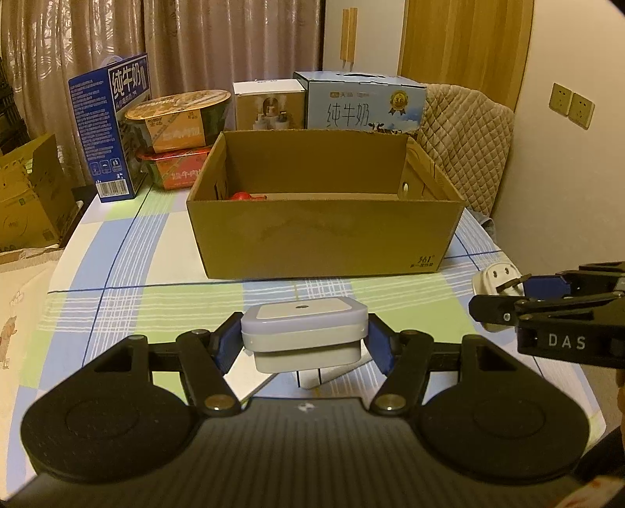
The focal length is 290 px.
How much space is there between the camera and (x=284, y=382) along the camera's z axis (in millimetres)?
287

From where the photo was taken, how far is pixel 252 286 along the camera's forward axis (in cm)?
38.8

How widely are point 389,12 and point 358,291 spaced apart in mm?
763

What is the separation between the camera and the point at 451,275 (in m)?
0.409

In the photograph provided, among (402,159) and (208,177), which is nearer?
(208,177)

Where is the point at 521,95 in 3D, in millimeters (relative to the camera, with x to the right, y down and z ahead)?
(750, -527, 699)

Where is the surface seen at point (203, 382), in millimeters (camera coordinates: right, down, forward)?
(-27, 36, 68)

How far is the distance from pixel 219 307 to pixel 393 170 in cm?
39.1

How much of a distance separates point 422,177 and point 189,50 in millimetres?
1331

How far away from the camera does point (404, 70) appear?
0.633 m

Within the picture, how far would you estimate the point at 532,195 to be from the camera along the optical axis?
758 millimetres

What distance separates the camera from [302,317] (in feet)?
0.412

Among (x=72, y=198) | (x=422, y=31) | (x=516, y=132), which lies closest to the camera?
(x=422, y=31)

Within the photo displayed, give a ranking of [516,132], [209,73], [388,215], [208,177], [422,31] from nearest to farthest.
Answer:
[388,215] → [208,177] → [422,31] → [516,132] → [209,73]

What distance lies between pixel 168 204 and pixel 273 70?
1101 mm

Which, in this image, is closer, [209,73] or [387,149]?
[387,149]

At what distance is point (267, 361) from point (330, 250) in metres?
0.242

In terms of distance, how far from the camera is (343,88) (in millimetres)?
500

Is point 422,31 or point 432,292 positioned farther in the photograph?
point 422,31

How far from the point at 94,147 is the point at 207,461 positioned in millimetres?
599

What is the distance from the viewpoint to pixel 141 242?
1.430 ft

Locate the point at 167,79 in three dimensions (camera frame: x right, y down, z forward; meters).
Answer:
(-0.679, -0.827, 1.147)

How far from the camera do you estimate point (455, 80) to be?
0.660 metres
